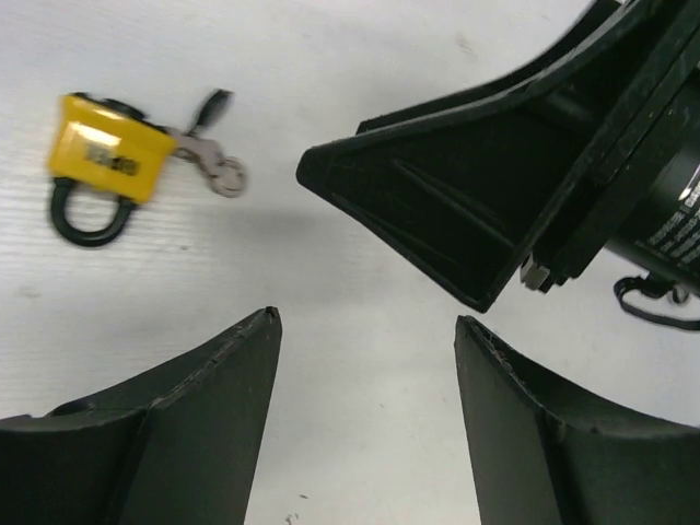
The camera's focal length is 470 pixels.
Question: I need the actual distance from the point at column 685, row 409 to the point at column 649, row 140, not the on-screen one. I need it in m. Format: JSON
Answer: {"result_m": 0.535}

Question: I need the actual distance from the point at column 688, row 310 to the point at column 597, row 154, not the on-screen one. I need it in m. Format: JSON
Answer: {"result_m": 0.520}

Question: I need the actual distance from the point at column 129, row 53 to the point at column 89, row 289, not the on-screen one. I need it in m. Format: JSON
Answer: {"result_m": 0.122}

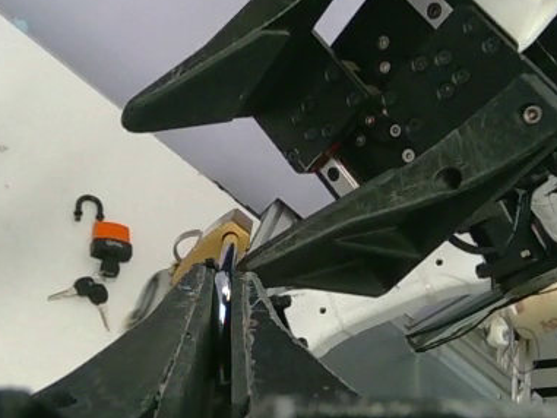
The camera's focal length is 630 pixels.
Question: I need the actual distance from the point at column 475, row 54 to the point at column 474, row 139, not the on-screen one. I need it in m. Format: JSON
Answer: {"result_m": 0.036}

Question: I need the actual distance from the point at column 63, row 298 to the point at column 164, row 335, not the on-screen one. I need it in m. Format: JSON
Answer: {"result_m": 0.610}

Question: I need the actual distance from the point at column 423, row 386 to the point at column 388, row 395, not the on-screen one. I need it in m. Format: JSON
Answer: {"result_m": 0.076}

